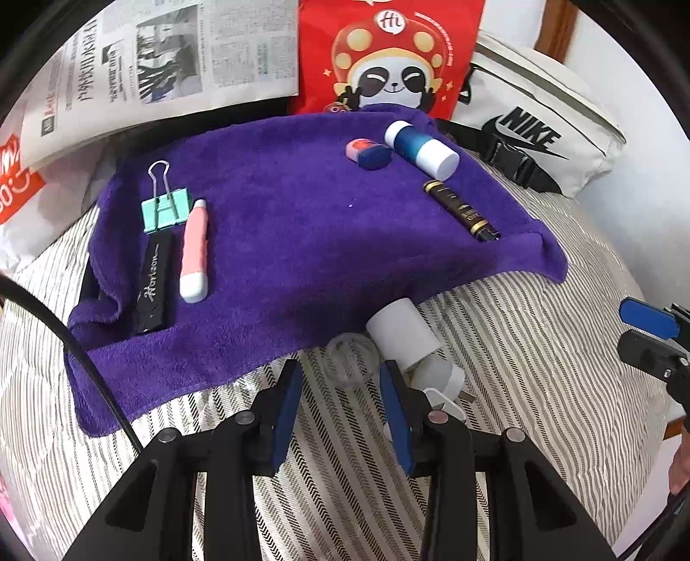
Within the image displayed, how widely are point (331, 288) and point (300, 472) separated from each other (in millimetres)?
91

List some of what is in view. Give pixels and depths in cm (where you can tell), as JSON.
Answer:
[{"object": "striped bed", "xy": [538, 388], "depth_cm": 13.7}, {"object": "black pen", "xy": [153, 284], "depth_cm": 13.4}, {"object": "green clip", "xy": [166, 207], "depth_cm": 16.4}, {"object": "pink pen", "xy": [194, 250], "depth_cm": 14.8}, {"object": "clear cap", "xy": [350, 358]}, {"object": "purple towel", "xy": [311, 225], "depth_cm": 18.1}]

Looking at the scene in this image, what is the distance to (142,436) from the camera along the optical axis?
0.103 metres

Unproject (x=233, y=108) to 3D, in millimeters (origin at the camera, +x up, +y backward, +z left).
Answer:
(190, -197, 106)

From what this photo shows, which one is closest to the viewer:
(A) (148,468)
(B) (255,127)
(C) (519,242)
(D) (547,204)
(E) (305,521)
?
(A) (148,468)

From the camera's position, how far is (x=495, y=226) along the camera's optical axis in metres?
0.196

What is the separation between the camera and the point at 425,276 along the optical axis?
133 millimetres

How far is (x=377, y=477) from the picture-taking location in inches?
4.30

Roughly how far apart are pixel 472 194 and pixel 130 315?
0.289 meters

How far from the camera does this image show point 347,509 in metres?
0.099

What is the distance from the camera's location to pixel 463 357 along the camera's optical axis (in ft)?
0.477

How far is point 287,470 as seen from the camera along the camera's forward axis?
4.25 inches

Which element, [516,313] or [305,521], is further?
[516,313]

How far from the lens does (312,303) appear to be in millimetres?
115

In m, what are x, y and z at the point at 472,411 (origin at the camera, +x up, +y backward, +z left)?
(-0.065, -0.129, -0.076)

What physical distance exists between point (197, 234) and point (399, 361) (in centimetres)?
14.7

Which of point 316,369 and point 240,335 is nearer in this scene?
point 240,335

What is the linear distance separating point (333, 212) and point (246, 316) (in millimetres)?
114
